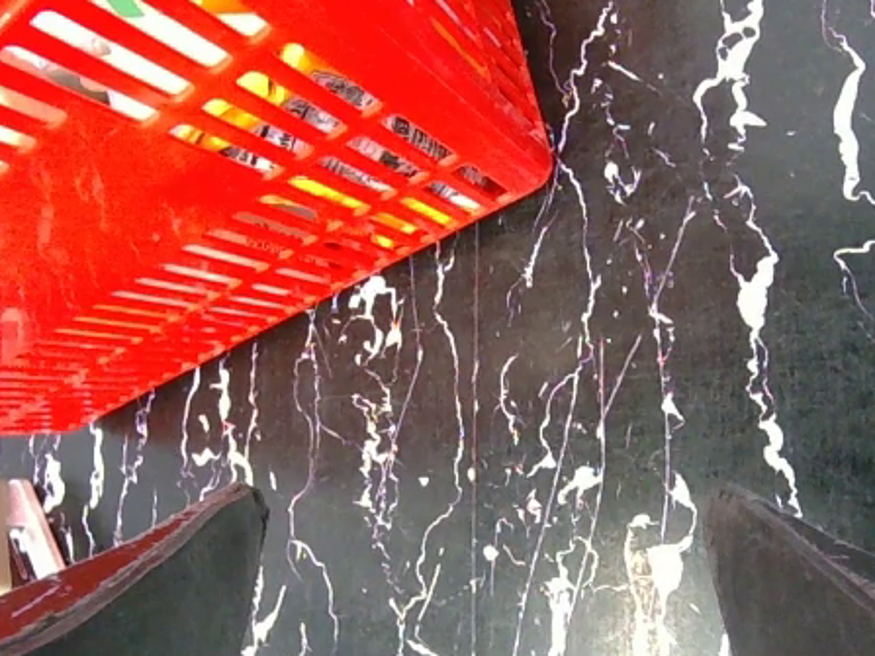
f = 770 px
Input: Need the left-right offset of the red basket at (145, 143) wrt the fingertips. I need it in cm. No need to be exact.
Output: Left 11 centimeters.
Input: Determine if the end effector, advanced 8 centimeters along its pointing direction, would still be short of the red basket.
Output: Yes.
